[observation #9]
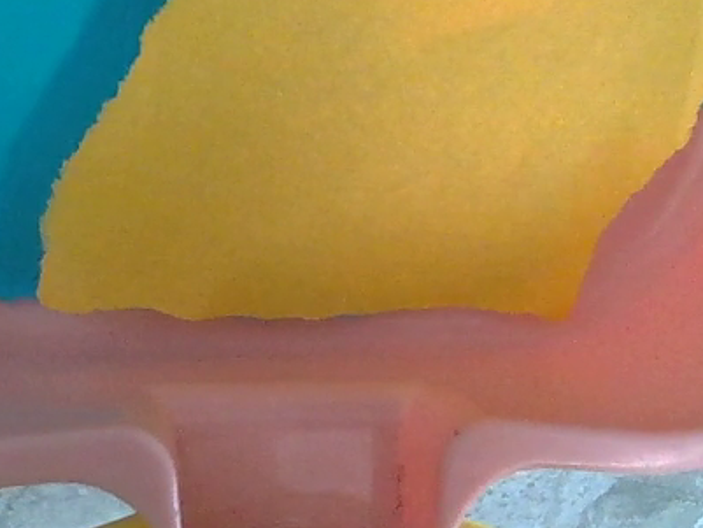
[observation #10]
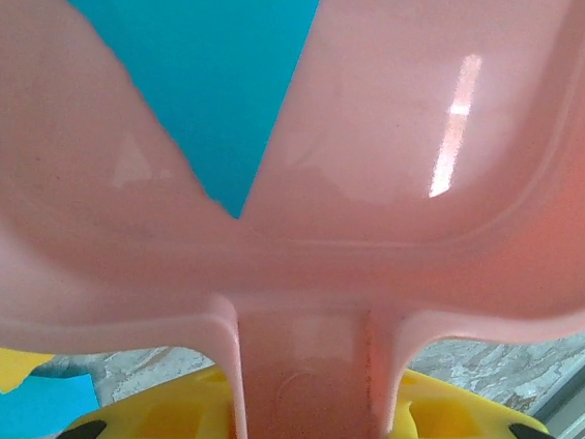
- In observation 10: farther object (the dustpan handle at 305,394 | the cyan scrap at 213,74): cyan scrap
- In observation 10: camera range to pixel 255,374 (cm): 6
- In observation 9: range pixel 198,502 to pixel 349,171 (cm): 4
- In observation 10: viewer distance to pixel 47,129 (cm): 9
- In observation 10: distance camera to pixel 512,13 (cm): 9
